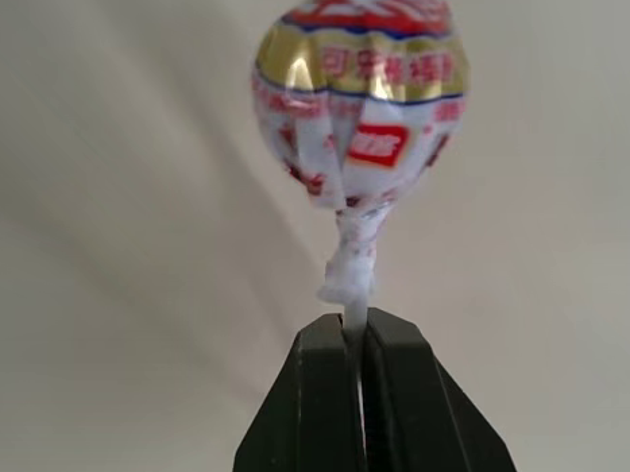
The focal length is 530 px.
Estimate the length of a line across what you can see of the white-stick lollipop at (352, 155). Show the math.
Actual size ≈ 2.7 cm
Endpoints: (295, 176), (459, 119)
Size in the image = √((459 − 295)² + (176 − 119)²) = 174 px
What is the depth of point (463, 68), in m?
0.082
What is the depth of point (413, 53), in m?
0.074
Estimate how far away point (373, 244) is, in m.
0.090
